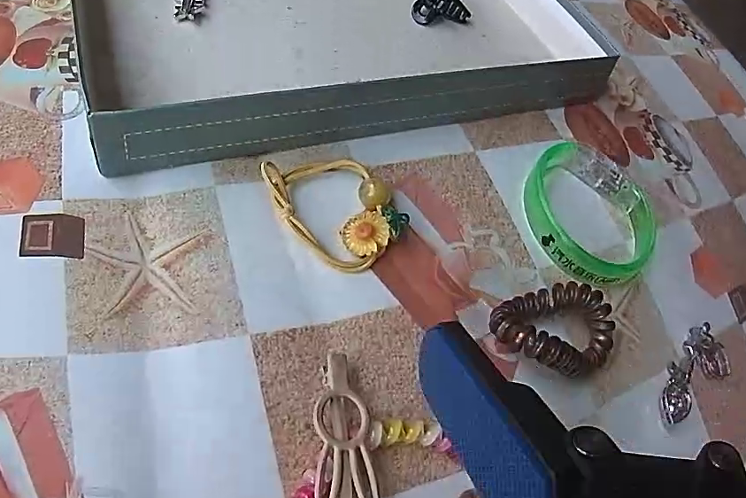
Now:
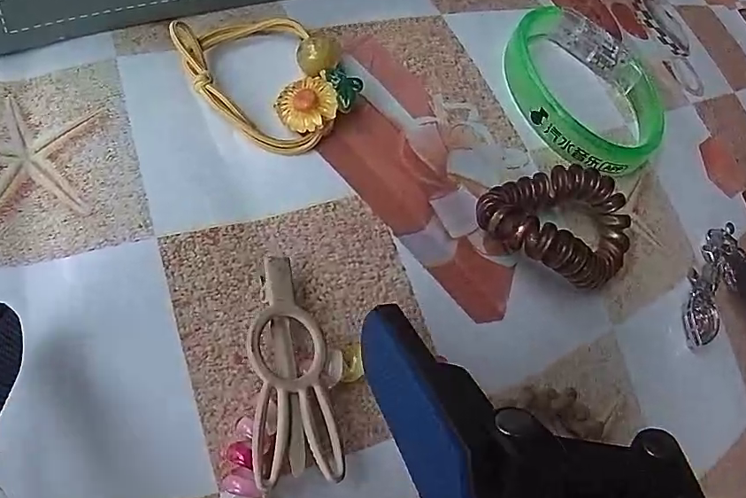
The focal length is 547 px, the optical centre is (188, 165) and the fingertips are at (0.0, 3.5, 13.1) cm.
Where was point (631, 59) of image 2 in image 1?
[632, 185]
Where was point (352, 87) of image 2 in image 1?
[401, 221]
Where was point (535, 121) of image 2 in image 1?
[545, 244]
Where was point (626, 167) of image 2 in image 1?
[619, 279]
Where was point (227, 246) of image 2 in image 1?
[302, 343]
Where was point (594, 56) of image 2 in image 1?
[601, 182]
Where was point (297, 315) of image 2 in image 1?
[350, 395]
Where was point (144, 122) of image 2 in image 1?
[239, 242]
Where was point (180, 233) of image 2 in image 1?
[267, 332]
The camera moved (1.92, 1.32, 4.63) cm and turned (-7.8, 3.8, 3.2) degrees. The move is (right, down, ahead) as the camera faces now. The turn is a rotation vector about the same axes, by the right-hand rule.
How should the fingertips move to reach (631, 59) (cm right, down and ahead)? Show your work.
In image 1: (632, 185)
Lens distortion: too large to triangulate
Depth by eye ≈ 16.7 cm
Right of the camera ≈ 18.2 cm
Down from the camera ≈ -4.3 cm
Offset = (right, down, depth) − fingertips = (18.2, -4.3, 16.7) − (0.0, 3.5, 13.1) = (18.2, -7.8, 3.6) cm
Between the fingers? no
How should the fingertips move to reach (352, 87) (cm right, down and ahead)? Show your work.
In image 1: (401, 221)
Lens distortion: too large to triangulate
Depth by eye ≈ 15.4 cm
Right of the camera ≈ 4.8 cm
Down from the camera ≈ -2.3 cm
Offset = (right, down, depth) − fingertips = (4.8, -2.3, 15.4) − (0.0, 3.5, 13.1) = (4.8, -5.8, 2.3) cm
Between the fingers? no
